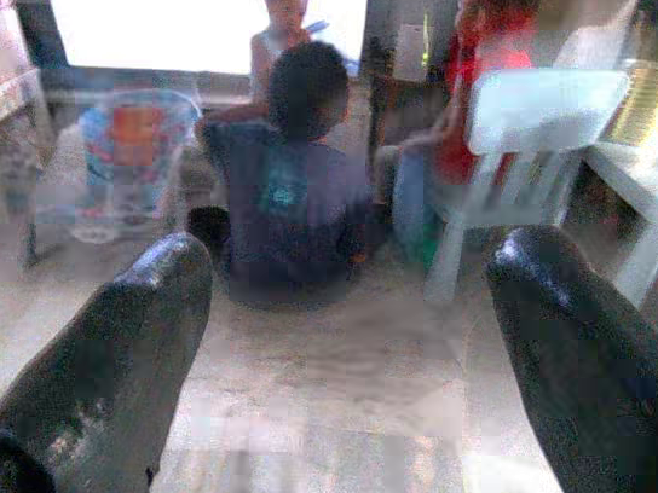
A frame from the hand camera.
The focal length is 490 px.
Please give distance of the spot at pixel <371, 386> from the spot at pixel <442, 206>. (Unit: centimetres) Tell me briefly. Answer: Looks like 47.0 cm.
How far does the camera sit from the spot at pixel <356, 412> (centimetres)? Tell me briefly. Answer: It's about 102.8 cm away.
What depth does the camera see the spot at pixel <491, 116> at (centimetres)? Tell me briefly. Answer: Approximately 102.9 cm.
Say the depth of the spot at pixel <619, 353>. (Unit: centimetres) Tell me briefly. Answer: 6.8 cm.
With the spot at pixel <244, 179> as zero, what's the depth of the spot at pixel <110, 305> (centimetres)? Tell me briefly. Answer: About -98.4 cm.
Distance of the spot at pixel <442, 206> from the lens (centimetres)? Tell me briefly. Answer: 122.6 cm.
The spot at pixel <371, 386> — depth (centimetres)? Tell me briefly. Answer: The spot at pixel <371, 386> sits about 108.5 cm away.
